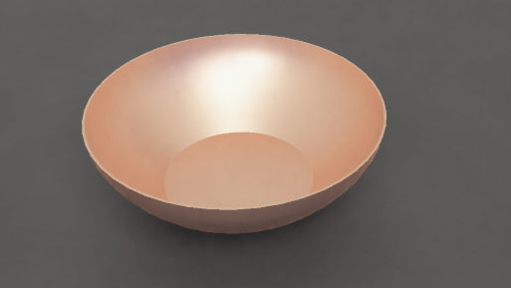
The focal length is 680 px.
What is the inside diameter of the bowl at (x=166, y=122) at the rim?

6.6 inches

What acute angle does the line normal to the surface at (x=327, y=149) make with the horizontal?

47 degrees

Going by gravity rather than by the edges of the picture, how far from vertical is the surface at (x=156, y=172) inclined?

50 degrees

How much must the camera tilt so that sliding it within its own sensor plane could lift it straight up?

38 degrees

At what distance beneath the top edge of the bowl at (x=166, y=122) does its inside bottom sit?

2.0 inches

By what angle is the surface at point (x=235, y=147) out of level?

0 degrees

